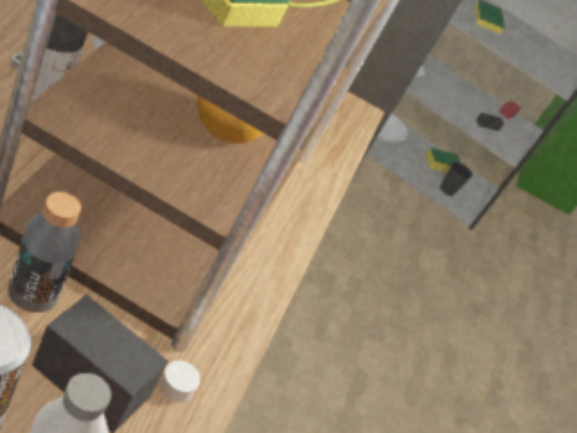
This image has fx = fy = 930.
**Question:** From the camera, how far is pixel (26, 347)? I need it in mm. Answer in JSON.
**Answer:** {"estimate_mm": 668}

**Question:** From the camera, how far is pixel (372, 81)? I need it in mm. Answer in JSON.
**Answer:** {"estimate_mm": 1333}

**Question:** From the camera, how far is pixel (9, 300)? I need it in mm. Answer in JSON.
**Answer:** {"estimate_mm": 843}

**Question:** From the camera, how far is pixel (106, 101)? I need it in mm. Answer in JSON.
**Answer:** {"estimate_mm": 867}

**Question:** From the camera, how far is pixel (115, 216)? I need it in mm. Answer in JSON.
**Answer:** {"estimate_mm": 954}

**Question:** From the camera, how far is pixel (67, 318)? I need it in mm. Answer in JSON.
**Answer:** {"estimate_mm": 780}

